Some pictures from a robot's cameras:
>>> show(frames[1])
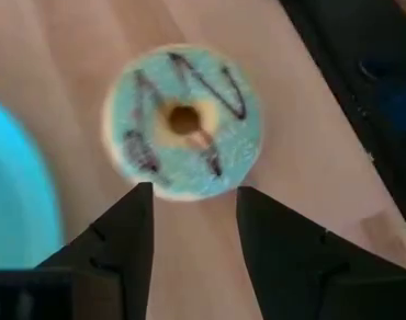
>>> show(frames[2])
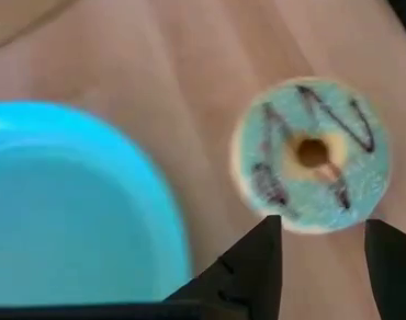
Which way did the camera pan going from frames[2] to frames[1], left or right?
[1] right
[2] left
[1] right

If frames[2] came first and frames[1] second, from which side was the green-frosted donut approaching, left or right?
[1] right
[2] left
[1] right

